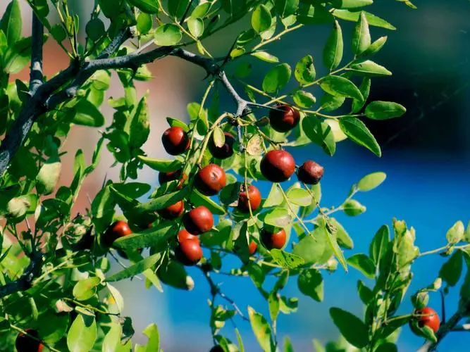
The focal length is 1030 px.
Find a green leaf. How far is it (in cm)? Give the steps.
Location: (368, 15)
Edge pixels: (332, 11), (396, 28)
Apparent size = √((396 - 332)² + (28 - 11)²) = 66 px
Real size ≈ 2.9 cm
Distance from the camera = focal length · real size / apparent size = 1030 · 2.9 / 66 = 45.3 cm
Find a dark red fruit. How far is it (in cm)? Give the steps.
Location: (277, 165)
Edge pixels: (260, 167), (294, 163)
Apparent size = √((294 - 260)² + (167 - 163)²) = 34 px
Real size ≈ 1.5 cm
Distance from the camera = focal length · real size / apparent size = 1030 · 1.5 / 34 = 45.4 cm
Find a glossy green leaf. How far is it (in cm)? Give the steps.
Location: (333, 48)
Edge pixels: (330, 70), (337, 22)
Apparent size = √((337 - 330)² + (70 - 22)²) = 49 px
Real size ≈ 2.1 cm
Distance from the camera = focal length · real size / apparent size = 1030 · 2.1 / 49 = 44.1 cm
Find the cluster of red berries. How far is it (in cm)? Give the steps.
Location: (217, 181)
Edge pixels: (109, 244), (299, 120)
Apparent size = √((299 - 109)² + (244 - 120)²) = 227 px
Real size ≈ 9.8 cm
Distance from the camera = focal length · real size / apparent size = 1030 · 9.8 / 227 = 44.5 cm
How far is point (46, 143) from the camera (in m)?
0.518
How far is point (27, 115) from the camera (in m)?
0.453
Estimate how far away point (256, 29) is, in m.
0.430
